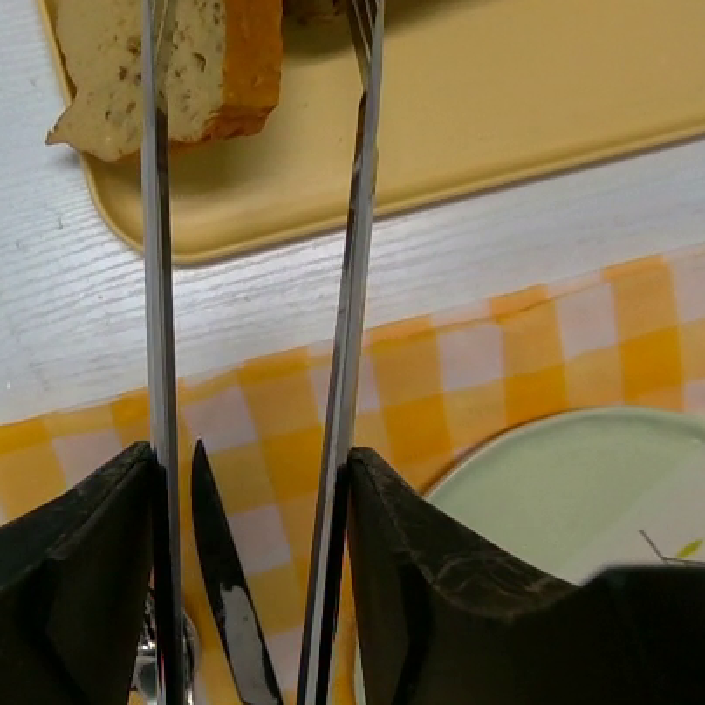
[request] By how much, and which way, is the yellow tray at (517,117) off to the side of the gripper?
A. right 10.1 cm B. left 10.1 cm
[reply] A. right 10.1 cm
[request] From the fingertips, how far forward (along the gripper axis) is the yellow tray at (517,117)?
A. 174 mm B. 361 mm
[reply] A. 174 mm
